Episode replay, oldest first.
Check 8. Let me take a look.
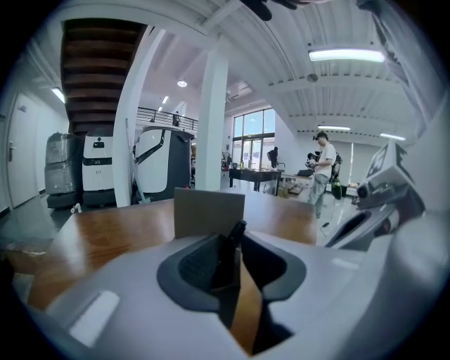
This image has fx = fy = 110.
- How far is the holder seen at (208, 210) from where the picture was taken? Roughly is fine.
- 0.1 metres.
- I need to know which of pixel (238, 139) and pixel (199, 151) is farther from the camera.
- Pixel (238, 139).
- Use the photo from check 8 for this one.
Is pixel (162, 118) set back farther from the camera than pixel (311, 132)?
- Yes.
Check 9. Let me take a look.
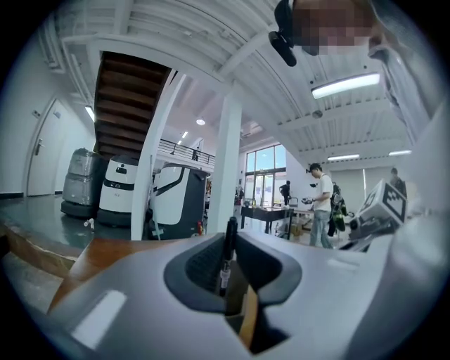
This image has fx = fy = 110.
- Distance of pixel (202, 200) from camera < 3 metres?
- Yes.
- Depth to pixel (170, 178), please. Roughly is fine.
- 1.3 metres.
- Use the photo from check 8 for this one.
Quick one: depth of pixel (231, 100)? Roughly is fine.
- 6.0 metres.
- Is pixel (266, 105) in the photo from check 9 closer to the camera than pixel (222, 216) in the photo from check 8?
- No.
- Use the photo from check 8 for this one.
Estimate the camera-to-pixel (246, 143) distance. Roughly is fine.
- 6.6 metres.
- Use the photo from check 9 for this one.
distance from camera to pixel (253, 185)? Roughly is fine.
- 7.0 metres.
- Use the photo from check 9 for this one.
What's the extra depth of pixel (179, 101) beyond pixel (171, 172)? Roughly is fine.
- 3.3 metres.
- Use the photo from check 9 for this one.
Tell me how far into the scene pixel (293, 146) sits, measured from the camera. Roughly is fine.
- 3.1 metres.
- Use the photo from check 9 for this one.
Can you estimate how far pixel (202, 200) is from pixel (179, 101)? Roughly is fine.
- 5.8 metres.
